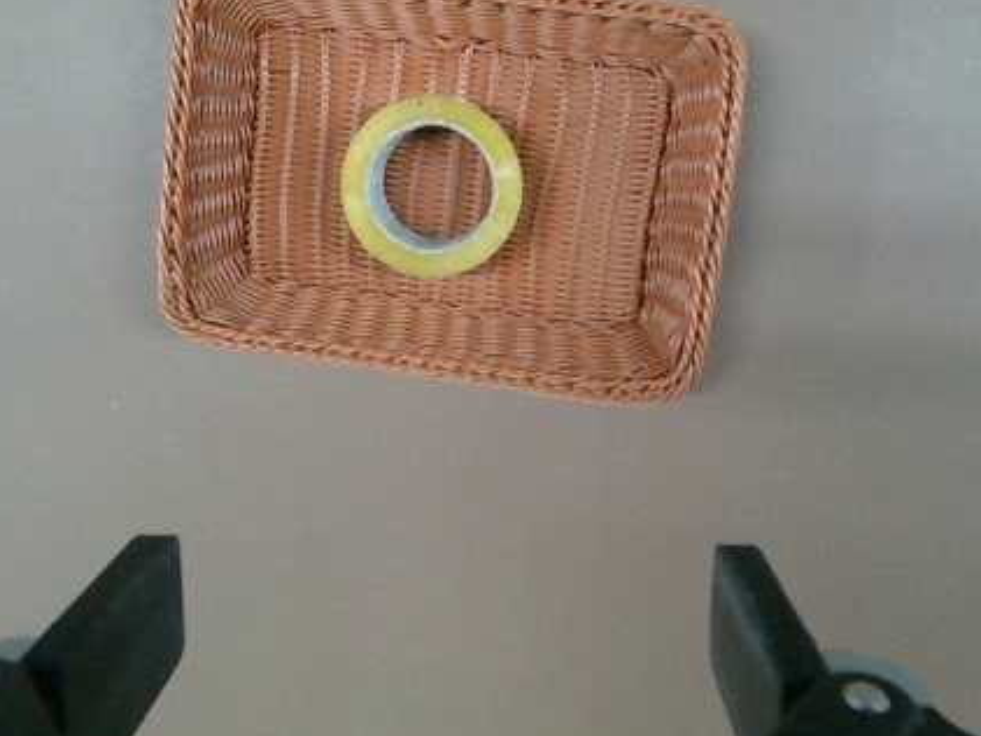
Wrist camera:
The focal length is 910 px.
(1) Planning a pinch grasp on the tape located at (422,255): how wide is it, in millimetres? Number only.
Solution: 113
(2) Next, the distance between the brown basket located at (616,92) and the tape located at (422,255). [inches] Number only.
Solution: 6.5
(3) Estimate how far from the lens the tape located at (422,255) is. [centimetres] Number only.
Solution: 57.8
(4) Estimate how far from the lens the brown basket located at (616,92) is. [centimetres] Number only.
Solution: 59.6
